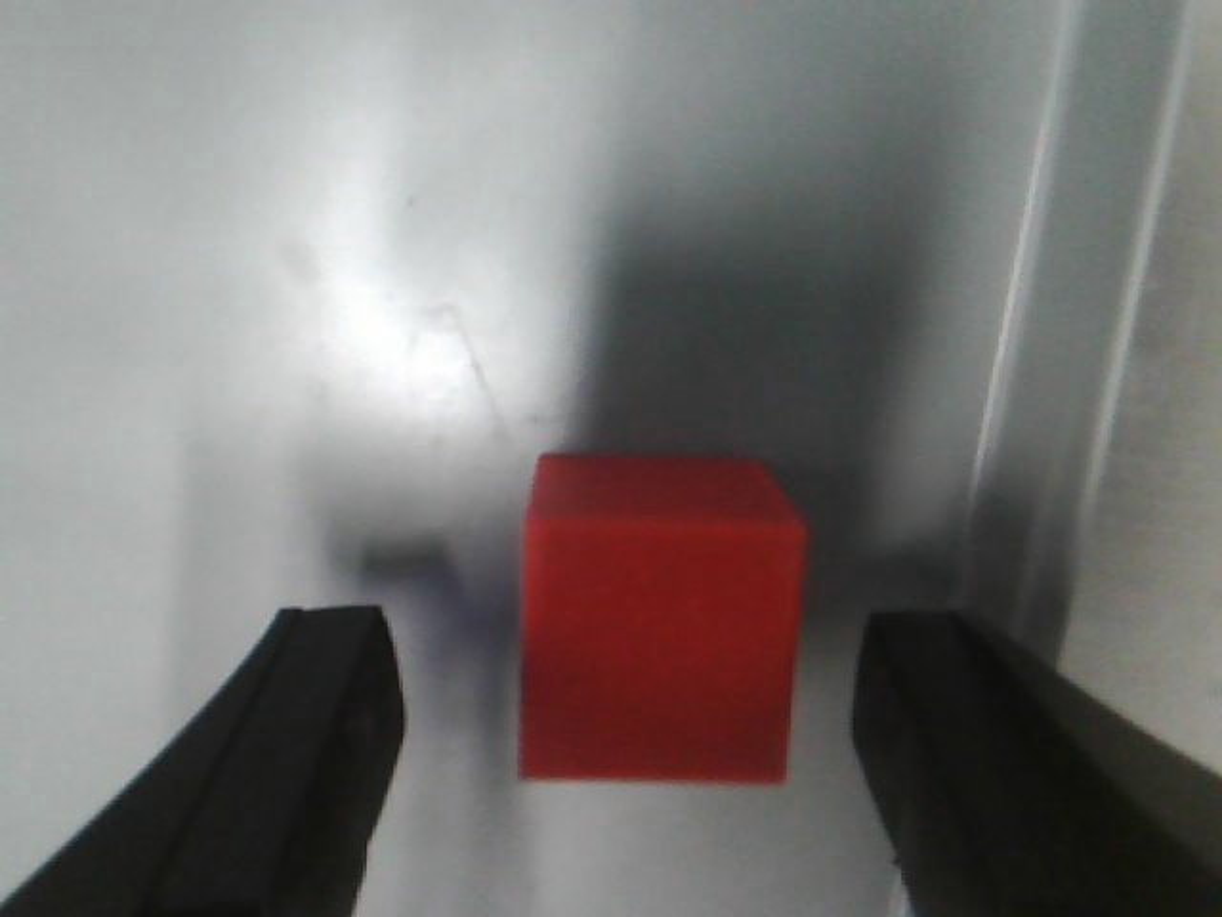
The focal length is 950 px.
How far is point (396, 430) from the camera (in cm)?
14.6
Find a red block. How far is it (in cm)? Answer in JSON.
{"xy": [663, 562], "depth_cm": 11.7}
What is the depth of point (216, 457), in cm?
14.7
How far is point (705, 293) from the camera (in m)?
0.141
